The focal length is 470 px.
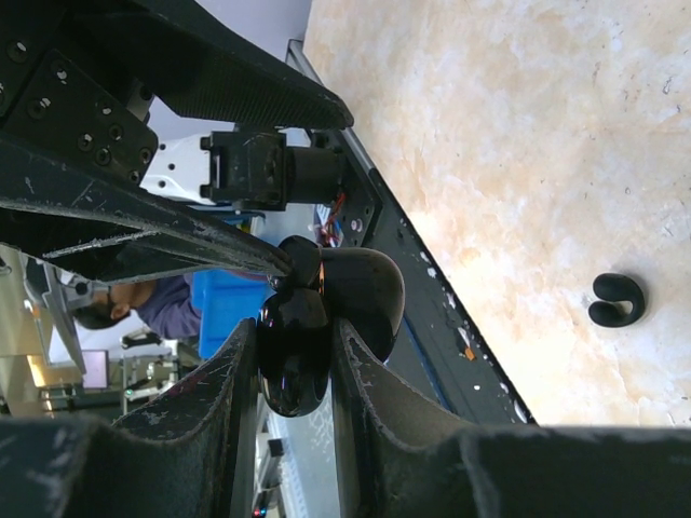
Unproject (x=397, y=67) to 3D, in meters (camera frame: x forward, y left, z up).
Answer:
(0.426, -0.046, 0.173)

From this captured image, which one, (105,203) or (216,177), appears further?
(216,177)

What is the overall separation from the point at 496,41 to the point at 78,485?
0.340 m

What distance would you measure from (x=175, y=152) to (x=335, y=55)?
9.35 inches

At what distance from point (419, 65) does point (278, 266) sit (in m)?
0.318

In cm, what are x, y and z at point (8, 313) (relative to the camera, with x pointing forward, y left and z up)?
(388.1, 298.5, -48.3)

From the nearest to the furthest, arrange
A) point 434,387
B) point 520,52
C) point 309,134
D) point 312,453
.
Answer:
1. point 520,52
2. point 434,387
3. point 309,134
4. point 312,453

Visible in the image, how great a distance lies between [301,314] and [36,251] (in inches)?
3.39

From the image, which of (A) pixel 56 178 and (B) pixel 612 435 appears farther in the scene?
(A) pixel 56 178

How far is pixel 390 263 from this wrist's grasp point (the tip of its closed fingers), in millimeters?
36

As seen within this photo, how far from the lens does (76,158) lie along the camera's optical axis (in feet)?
0.487

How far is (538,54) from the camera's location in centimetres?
27.8

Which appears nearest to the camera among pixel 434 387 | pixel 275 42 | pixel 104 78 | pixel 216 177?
pixel 104 78

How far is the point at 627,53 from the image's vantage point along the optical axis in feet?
0.752

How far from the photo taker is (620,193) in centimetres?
23.4

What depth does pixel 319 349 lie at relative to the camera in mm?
135

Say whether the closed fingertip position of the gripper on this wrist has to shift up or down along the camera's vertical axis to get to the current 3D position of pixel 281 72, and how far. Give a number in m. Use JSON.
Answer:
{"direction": "up", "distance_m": 0.074}

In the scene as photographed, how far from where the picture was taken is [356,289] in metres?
0.146

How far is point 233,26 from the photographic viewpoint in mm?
675

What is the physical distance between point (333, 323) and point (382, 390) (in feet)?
0.166

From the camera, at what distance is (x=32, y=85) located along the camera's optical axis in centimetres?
13.2

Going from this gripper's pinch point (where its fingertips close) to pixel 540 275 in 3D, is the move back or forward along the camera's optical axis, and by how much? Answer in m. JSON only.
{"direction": "forward", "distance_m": 0.131}

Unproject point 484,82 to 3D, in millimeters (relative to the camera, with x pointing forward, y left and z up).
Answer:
(320, -92, 118)

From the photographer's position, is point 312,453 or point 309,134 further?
point 312,453

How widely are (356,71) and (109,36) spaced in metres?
0.403

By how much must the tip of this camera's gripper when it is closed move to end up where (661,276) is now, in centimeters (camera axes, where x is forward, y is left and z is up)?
(6.8, -15.5, 1.4)

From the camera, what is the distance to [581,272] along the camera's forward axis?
0.835 feet
